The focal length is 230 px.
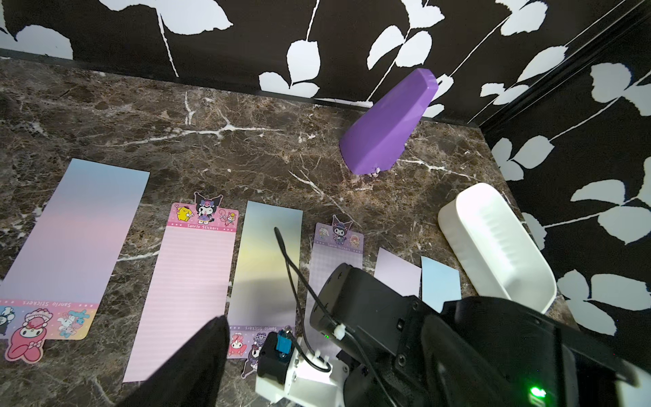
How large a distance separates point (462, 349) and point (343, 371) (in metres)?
0.209

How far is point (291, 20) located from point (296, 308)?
452 millimetres

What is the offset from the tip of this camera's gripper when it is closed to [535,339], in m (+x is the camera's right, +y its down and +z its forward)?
(0.117, 0.021, 0.028)

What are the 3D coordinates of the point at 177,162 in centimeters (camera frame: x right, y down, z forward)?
(-22.8, -5.3, 36.7)

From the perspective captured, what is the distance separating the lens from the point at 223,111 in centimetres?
43.2

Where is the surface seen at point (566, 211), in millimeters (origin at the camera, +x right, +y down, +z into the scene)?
(656, 35, 605)

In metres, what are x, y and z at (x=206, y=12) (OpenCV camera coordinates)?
(-0.183, -0.282, 0.370)

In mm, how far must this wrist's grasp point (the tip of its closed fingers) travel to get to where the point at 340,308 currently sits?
68

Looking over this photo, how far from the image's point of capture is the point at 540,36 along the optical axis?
0.512 metres

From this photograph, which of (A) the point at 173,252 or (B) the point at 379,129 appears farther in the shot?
(B) the point at 379,129

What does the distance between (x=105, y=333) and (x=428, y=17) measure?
2.216ft

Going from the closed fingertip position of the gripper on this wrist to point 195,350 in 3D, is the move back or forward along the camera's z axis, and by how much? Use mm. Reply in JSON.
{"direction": "back", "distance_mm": 20}

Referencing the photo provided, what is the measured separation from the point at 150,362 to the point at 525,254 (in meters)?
0.695

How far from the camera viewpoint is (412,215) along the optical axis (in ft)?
1.616

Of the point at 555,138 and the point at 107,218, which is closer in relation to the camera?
the point at 107,218

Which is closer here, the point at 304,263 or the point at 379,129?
the point at 304,263

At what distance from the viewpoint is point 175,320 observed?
0.945 feet

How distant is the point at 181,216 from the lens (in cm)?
33.8

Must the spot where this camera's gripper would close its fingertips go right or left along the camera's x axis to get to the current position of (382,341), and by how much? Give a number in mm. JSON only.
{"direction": "right", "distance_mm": 42}

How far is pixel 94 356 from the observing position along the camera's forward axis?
252 mm

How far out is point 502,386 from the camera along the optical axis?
0.197 feet

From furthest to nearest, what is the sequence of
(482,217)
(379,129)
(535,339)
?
(482,217)
(379,129)
(535,339)

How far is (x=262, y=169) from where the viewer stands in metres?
0.413

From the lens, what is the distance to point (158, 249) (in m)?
0.312

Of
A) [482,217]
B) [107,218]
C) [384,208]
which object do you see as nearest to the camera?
[107,218]

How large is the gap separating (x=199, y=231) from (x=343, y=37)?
0.420 metres

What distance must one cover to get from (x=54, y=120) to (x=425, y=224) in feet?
2.161
